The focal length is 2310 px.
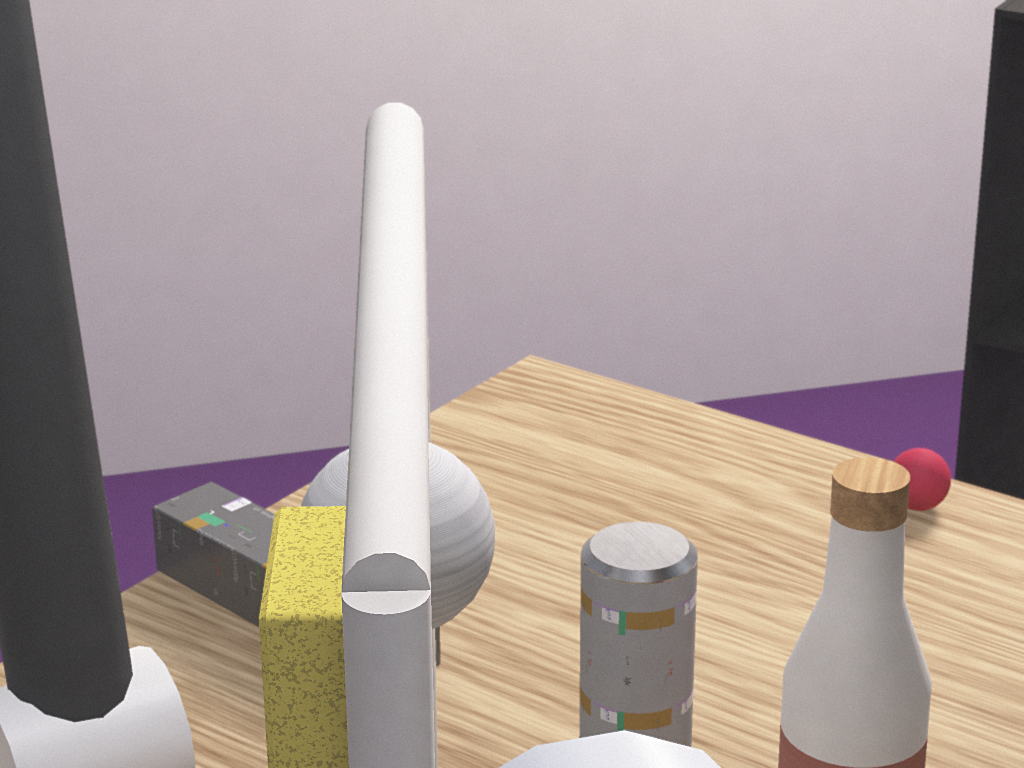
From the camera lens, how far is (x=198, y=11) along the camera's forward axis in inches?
121.11

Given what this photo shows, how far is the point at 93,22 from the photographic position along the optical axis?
9.992ft

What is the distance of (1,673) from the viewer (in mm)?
1204

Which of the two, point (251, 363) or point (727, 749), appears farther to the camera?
point (251, 363)

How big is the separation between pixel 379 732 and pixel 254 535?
67.5cm

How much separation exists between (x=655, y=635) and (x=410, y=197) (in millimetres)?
309

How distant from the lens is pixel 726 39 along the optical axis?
3.292 meters

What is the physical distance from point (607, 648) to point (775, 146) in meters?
2.407

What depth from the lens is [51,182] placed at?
0.888 metres

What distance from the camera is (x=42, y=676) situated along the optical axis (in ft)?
3.035

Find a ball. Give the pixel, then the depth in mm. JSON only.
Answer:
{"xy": [925, 478], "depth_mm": 1336}

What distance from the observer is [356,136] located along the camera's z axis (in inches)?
126.27

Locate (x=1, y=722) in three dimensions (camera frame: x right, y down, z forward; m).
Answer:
(-0.204, 0.135, 0.923)

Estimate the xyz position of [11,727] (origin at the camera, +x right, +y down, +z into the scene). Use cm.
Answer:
(-20.0, 13.7, 92.2)

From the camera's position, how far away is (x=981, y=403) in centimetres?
225.3

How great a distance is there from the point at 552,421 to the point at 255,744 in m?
0.391

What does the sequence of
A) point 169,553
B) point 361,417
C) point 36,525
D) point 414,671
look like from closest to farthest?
point 414,671
point 361,417
point 36,525
point 169,553

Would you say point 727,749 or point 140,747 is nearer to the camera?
point 140,747
